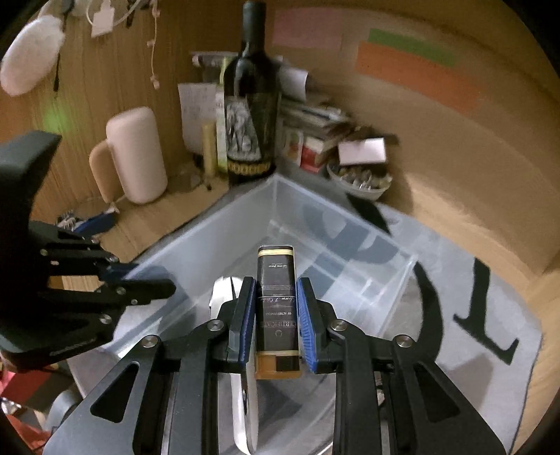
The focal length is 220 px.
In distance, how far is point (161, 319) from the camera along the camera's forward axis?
181 millimetres

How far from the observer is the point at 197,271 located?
193mm

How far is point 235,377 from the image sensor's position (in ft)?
0.41

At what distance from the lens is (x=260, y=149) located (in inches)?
10.68

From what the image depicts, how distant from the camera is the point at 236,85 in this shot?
21.5 cm

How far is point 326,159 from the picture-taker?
0.32m

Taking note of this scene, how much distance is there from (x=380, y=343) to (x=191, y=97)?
41.5 cm

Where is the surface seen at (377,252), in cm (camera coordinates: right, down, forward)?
(9.5, 1.8, 18.3)

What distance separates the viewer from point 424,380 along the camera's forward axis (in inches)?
1.86

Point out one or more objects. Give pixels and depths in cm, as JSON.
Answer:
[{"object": "small dark bottle", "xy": [277, 298], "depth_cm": 11.3}]

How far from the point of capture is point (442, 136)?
239 mm

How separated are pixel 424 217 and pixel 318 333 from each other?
370 millimetres

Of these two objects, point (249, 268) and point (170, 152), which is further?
point (170, 152)

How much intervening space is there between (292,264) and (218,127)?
283 millimetres

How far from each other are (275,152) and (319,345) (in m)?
0.28

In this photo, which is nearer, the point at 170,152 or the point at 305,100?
the point at 305,100

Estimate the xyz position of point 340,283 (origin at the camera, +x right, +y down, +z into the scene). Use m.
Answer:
(0.071, 0.055, 0.223)

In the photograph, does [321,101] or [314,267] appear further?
[321,101]
